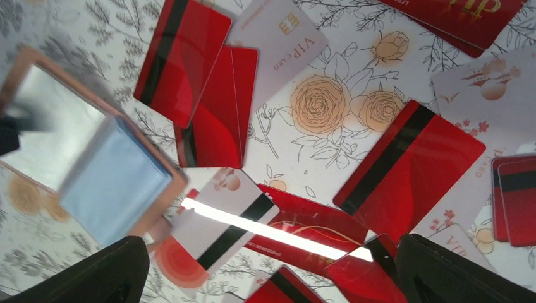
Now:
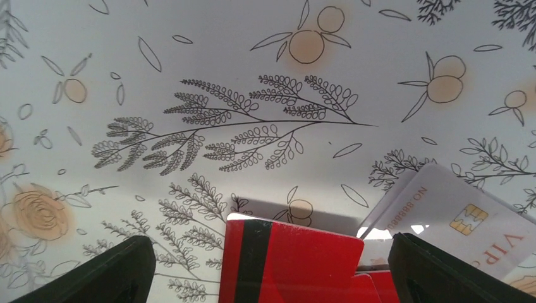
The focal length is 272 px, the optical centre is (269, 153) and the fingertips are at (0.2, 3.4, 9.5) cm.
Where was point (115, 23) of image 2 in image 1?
out of view
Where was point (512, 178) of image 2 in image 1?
[315, 5]
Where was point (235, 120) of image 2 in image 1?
out of view
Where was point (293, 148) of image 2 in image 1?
out of view
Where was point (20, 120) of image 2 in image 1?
out of view
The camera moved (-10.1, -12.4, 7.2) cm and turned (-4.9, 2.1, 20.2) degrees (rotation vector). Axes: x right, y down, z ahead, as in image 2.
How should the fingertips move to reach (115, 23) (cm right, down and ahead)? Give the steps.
Same point in image 1: out of view, so can't triangulate
Estimated depth ≈ 9.4 cm
Right of the camera = (x − centre x) × depth / focal length = (115 − 269) × 9.4 / 272 = -5.3 cm
Down from the camera = (y − centre y) × depth / focal length = (23 − 153) × 9.4 / 272 = -4.5 cm
Offset = (right, down, depth) − fingertips = (-5.3, -4.5, 9.4) − (0.2, 3.4, 9.5) = (-5.5, -7.9, -0.1) cm
If I closed now, would that point be between the fingertips? no
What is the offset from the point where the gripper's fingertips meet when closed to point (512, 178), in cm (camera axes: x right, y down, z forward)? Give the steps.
Same point in image 1: (315, 5)
Lens distortion: small
Corrected for the turn = (315, 5) rotated by (4.9, -2.1, -20.2) degrees = (246, -31)
Shift in x = 246 − 512 = -266 px
Pixels from centre = 246 − 269 = -23 px
Depth = (focal length × move right − pixels from centre × move ahead) / shift = (272 × (-10.1) − (-23) × 7.2) / (-266) = (-2747.2 − (-165.6)) / (-266) = -2581.6 / (-266) = 9.7 cm
Right of the camera = (x − centre x) × depth / focal length = (512 − 269) × 9.7 / 272 = 8.7 cm
Down from the camera = (y − centre y) × depth / focal length = (178 − 153) × 9.7 / 272 = 0.9 cm
Offset = (right, down, depth) − fingertips = (8.7, 0.9, 9.7) − (0.2, 3.4, 9.5) = (8.5, -2.5, 0.2) cm
If I closed now, would that point be between the fingertips? no
